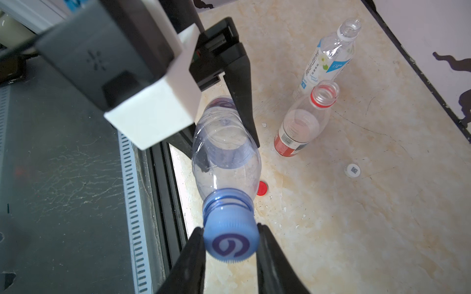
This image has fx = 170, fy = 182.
(1) I'm about to grab the blue cap. How wide is it, in centimetres? Just the number.
Solution: 2.6
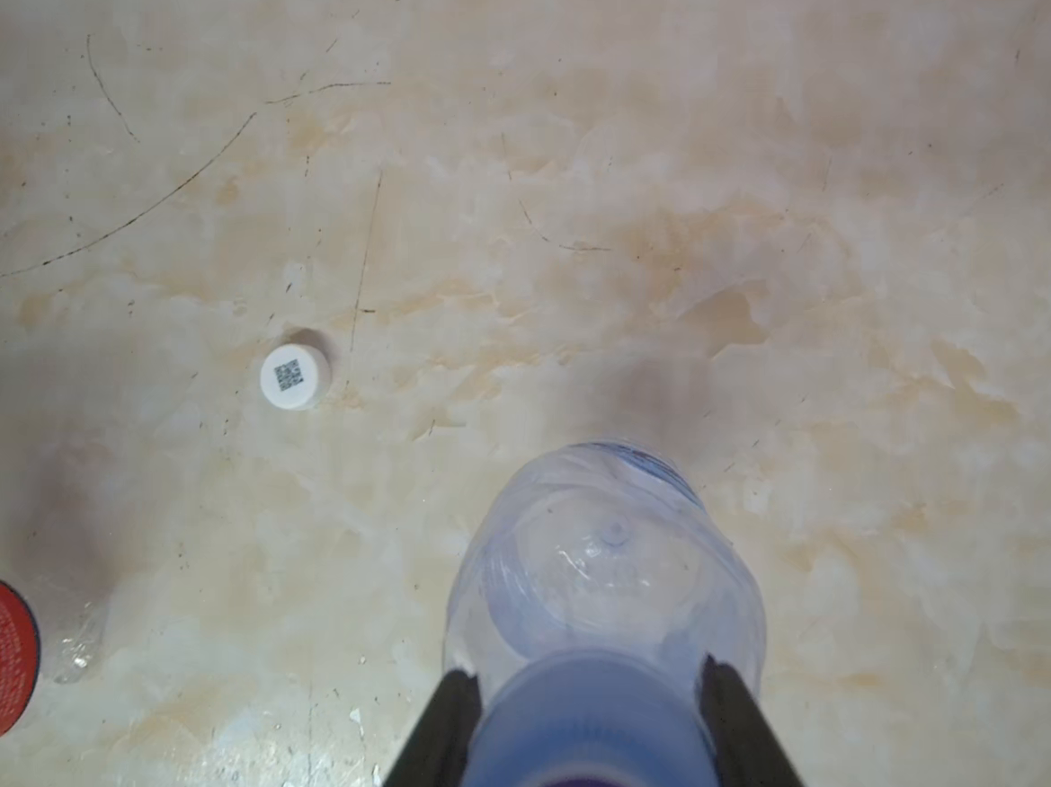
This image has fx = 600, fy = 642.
(2) I'm about to grab the white cap. How wide is it, in centimetres? Just the number.
Solution: 3.3
